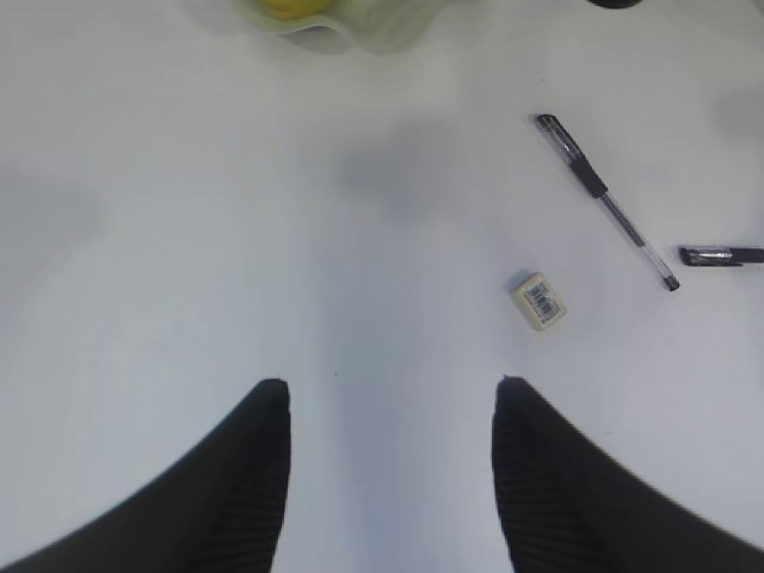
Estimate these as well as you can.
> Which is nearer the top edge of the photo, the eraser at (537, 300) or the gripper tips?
the eraser at (537, 300)
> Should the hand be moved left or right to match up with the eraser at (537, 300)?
right
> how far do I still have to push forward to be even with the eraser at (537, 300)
0.239 metres
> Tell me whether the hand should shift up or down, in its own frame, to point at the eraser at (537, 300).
down
